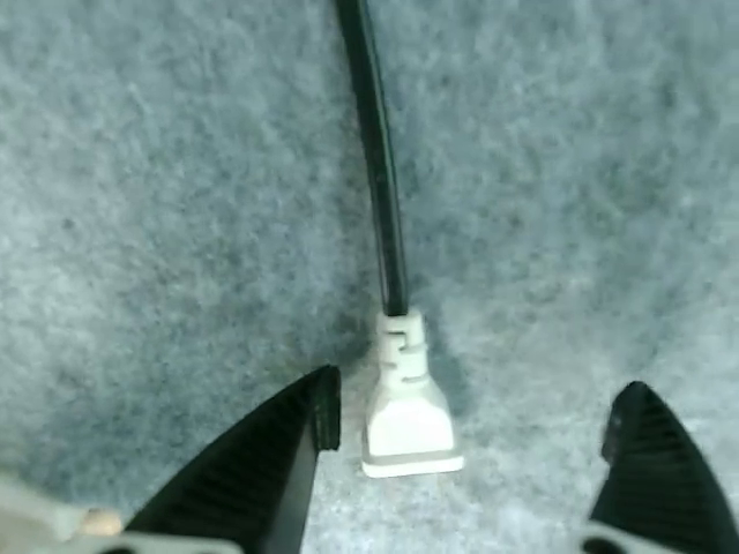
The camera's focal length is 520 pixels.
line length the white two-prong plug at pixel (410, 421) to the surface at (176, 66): 0.09 metres
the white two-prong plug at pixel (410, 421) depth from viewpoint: 0.12 metres
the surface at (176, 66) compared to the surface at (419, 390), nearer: The surface at (176, 66)
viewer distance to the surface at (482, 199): 0.11 metres
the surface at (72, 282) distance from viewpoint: 0.11 metres
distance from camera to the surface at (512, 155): 0.10 metres
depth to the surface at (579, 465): 0.13 metres
